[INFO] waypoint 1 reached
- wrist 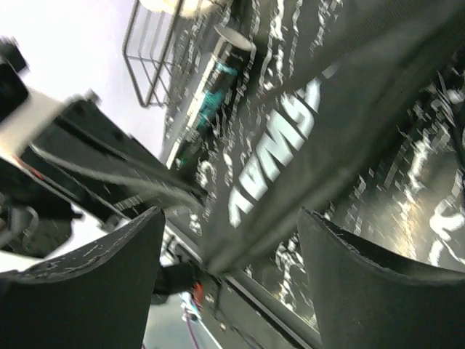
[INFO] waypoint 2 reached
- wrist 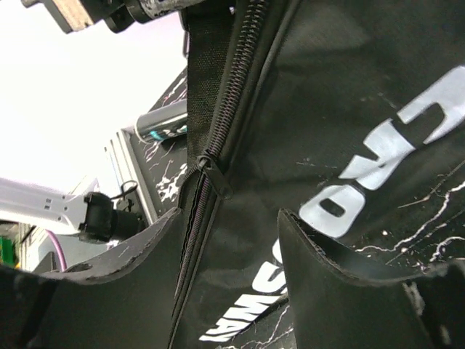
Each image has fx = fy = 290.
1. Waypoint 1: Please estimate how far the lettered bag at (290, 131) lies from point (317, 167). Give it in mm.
57 millimeters or so.
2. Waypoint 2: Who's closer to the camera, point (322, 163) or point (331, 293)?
The closer one is point (331, 293).
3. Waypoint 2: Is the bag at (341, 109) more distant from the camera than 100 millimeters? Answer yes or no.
yes
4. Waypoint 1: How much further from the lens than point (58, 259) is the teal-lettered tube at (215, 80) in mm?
The teal-lettered tube at (215, 80) is farther by 390 millimeters.
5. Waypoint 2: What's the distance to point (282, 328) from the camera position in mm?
380 millimeters from the camera.
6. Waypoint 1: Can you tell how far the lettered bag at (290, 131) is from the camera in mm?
Around 343 millimeters.
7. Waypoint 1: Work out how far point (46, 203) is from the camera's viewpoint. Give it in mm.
Around 292 millimeters.
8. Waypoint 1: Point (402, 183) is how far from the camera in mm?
276 millimeters or so.
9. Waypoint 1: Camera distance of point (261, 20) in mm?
I'd say 453 millimeters.
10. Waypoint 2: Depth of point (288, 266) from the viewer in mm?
I'd estimate 113 millimeters.
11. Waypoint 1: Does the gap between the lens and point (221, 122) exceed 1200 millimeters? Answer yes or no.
no
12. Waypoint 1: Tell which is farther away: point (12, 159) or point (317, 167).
My answer is point (317, 167).
